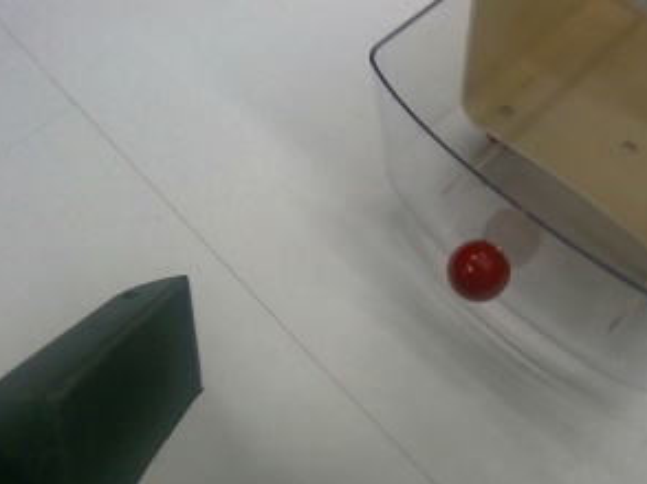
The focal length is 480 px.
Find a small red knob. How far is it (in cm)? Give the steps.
Location: (478, 269)
Edges: (447, 270), (511, 270)
Apparent size = 511 - 447 = 64 px
Real size: about 1.8 cm
Distance from the camera = focal length * real size / apparent size = 480 * 1.8 / 64 = 13.5 cm
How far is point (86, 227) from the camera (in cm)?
21.6
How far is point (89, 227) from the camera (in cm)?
21.6
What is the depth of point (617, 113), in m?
0.196
